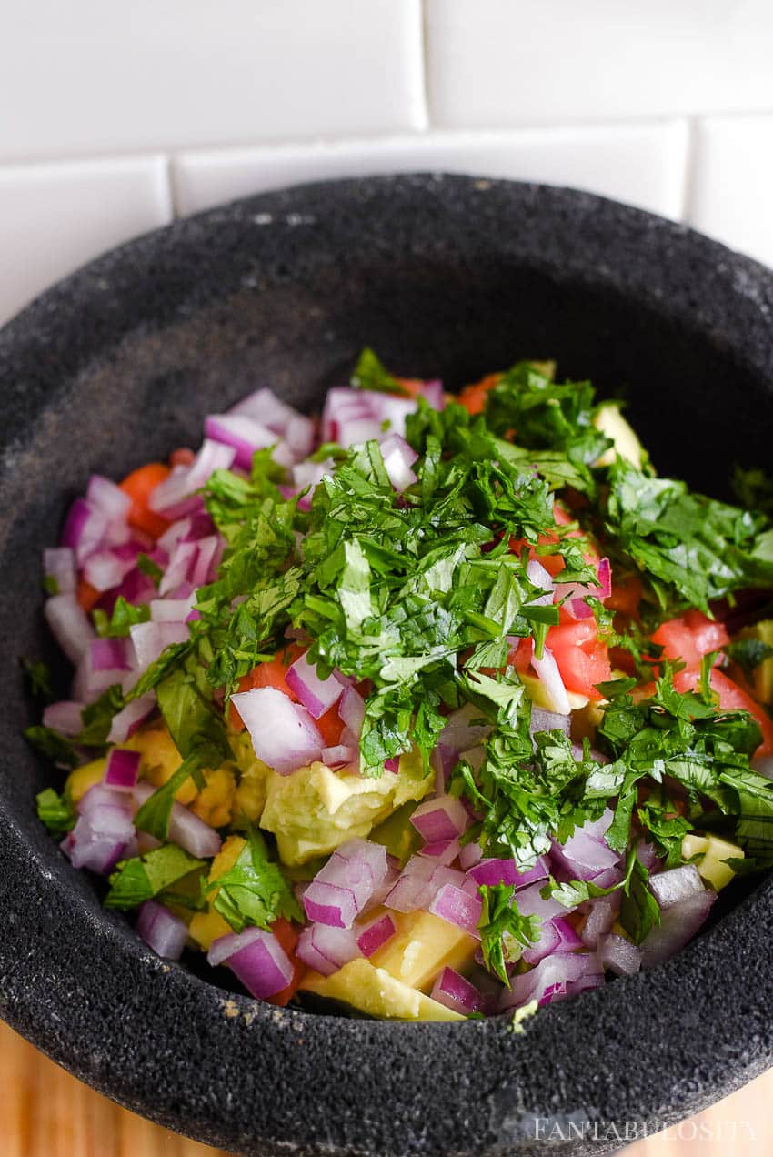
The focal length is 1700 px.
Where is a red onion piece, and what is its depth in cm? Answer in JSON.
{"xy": [279, 729], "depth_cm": 36.0}
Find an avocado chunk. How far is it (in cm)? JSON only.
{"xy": [335, 807], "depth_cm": 35.3}
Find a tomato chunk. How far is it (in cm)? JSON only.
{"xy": [691, 638], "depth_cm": 39.9}
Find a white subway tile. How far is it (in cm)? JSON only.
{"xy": [475, 153], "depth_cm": 46.1}
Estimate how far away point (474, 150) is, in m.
0.46
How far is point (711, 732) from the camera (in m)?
0.38
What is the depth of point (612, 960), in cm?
36.1
